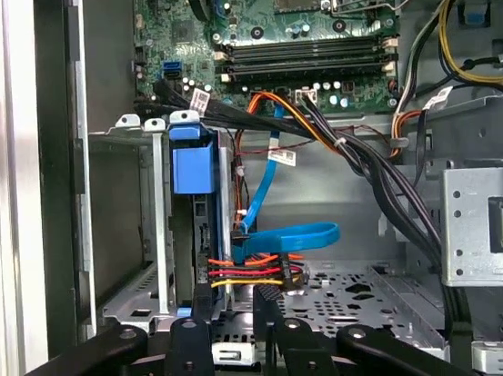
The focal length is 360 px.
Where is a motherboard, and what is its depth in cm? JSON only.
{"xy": [240, 17], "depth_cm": 34.4}
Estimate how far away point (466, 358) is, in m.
0.18
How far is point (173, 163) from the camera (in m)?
0.21
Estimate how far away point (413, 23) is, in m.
0.33
